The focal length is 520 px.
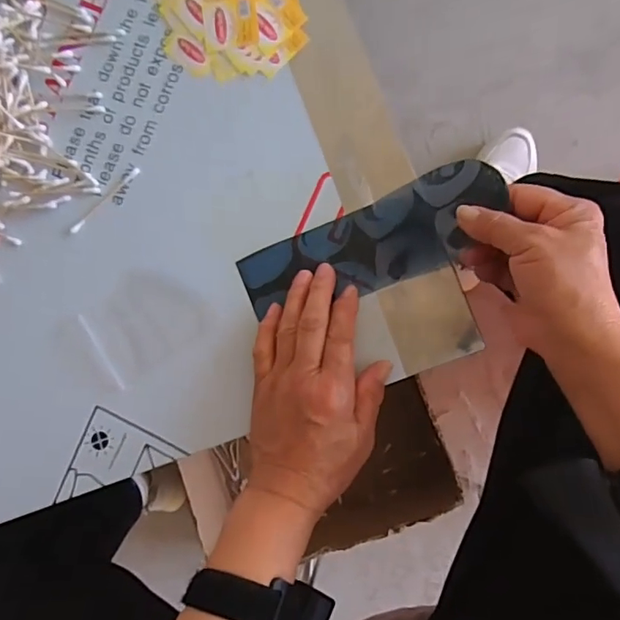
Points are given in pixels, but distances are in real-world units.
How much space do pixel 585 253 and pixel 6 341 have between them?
0.418 m

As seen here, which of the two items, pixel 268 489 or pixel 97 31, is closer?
pixel 268 489

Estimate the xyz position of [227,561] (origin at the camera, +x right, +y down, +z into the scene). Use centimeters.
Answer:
(-4.9, 15.0, 31.0)

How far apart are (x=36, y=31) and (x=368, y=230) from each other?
0.315m

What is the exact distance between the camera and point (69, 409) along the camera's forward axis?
40.4 cm

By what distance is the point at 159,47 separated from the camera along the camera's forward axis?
1.348 feet

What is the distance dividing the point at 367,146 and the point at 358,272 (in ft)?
0.306

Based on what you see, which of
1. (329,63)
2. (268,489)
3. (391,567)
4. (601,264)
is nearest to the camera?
(601,264)

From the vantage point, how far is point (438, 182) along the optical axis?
1.151 feet

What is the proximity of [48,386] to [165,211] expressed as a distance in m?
0.165

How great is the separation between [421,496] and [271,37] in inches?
25.36

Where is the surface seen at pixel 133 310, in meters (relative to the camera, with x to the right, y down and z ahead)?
(-0.136, 0.001, 0.401)

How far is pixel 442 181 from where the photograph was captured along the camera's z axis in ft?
1.147

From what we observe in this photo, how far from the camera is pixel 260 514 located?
32.4cm

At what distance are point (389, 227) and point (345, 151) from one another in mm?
67

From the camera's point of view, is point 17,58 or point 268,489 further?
point 17,58

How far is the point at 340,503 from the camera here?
77.6cm

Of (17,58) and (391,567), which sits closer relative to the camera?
(17,58)

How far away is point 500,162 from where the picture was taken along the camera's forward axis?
0.740 meters

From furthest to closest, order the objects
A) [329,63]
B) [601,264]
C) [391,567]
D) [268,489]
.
[391,567] → [329,63] → [268,489] → [601,264]

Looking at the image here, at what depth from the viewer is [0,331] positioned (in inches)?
16.31

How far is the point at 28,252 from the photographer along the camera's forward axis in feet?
1.343

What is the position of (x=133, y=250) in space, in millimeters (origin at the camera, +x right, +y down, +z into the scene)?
(-138, -47, 408)
